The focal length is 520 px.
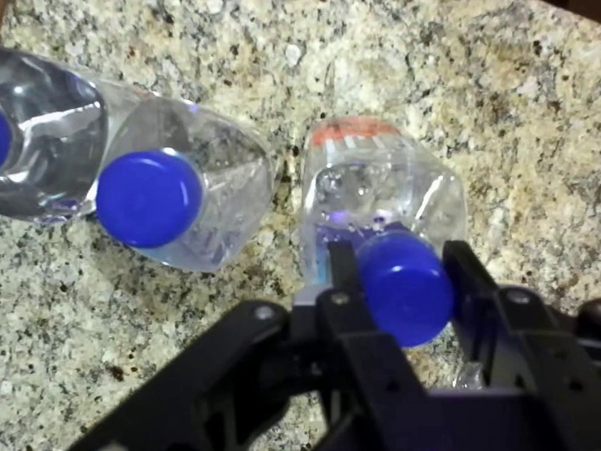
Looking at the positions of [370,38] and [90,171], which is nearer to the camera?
[90,171]

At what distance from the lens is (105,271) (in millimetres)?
348

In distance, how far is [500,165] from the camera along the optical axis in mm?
334

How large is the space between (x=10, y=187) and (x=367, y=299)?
0.426ft

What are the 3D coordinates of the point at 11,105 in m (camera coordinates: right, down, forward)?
(-0.097, -0.040, 0.177)

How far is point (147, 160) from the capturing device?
0.150 meters

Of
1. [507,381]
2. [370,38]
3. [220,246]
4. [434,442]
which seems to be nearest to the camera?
[434,442]

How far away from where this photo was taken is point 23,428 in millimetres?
366

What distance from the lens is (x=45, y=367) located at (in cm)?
35.9

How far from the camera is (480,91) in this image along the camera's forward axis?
12.88 inches

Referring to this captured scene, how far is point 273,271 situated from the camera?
347 millimetres

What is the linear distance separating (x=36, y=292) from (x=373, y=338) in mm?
311

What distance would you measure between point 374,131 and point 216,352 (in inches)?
5.85

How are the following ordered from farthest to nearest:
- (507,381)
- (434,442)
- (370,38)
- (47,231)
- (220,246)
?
(47,231) → (370,38) → (220,246) → (507,381) → (434,442)

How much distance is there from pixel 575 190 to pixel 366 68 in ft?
0.514

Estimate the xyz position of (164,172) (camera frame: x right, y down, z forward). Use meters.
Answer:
(-0.038, -0.015, 0.148)

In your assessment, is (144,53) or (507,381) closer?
(507,381)

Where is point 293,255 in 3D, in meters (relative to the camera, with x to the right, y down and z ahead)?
(-0.005, 0.020, 0.345)

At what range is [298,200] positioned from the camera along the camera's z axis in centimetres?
33.8

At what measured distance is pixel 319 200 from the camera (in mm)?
191

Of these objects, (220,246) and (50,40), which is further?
(50,40)

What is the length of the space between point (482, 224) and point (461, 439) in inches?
10.80

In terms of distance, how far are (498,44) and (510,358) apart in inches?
10.55
